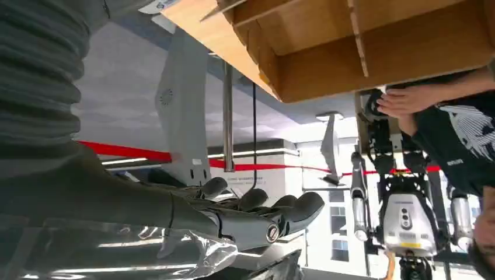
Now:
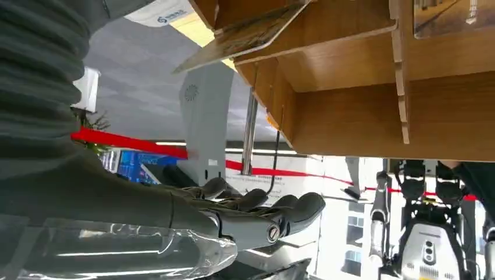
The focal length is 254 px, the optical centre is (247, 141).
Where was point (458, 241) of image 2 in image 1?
[428, 204]
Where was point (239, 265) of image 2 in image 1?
[232, 270]
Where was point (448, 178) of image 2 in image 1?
[412, 149]
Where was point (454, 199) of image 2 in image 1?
[420, 167]
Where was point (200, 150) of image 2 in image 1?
[182, 152]
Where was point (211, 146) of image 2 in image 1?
[193, 146]
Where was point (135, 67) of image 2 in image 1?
[102, 82]
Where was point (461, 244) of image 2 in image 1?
[431, 207]
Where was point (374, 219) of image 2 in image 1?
[354, 197]
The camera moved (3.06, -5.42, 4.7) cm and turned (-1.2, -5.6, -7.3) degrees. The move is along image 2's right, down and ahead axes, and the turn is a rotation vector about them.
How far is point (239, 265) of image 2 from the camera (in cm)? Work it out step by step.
Same point in image 1: (232, 270)
Lens distortion: small
Corrected for the turn = (232, 270) rotated by (1.2, 5.6, 7.3) degrees = (241, 262)
Parallax in y = 262 − 265 = -3 px, too small to triangulate
Depth ≈ 555.0 cm
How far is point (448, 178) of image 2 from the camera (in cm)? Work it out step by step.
Same point in image 1: (412, 149)
Lens distortion: small
Corrected for the turn = (412, 149) rotated by (1.2, 5.6, 7.3) degrees = (447, 168)
Parallax in y = 168 − 178 = -10 px
Pixels from centre = 168 − 141 = 27 px
Depth = (focal length × move down − pixels from centre × move ahead) ÷ parallax = (254 × (-5.42) − 27 × 4.7) ÷ (-10) = (-1376.68 − 126.9) ÷ (-10) = -1503.58 ÷ (-10) = 150.4 cm
